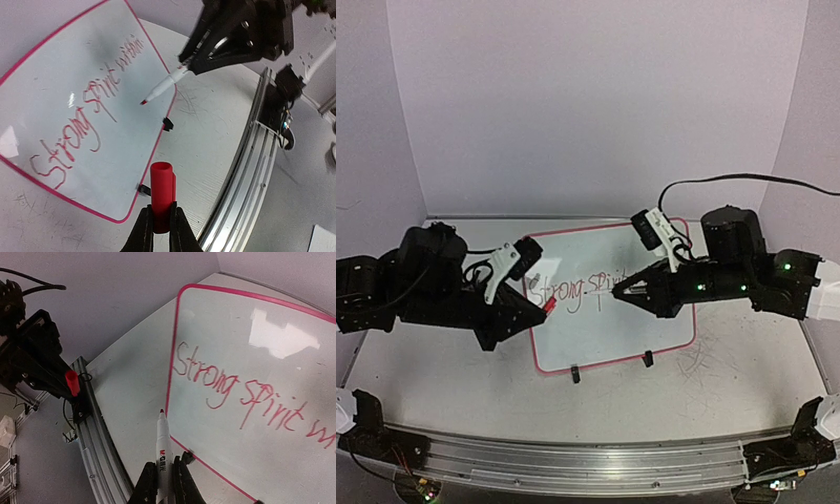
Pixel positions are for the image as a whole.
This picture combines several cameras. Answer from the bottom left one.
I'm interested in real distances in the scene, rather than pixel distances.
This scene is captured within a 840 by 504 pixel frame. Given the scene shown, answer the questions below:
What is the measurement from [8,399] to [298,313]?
1016mm

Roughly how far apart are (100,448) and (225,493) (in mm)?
318

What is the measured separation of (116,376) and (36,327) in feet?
1.316

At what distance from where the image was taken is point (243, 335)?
0.191m

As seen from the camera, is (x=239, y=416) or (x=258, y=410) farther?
(x=239, y=416)

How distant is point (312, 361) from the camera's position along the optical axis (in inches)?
5.42

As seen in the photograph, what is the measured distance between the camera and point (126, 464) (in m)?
0.383

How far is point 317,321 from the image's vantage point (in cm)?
12.3

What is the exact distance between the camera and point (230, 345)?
0.208 m

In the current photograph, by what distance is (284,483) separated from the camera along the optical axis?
18.0 centimetres

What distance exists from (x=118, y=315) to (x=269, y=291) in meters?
0.581

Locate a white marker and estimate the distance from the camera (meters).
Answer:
(163, 454), 0.096 meters

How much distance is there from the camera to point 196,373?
0.856 feet

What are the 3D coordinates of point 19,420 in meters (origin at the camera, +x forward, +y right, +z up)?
(0.701, -0.738, -0.214)

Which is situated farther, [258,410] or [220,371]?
[220,371]

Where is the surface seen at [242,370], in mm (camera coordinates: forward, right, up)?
(205, 93, 10)

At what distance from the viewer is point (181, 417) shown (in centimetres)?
30.9

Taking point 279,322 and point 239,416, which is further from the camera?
point 239,416
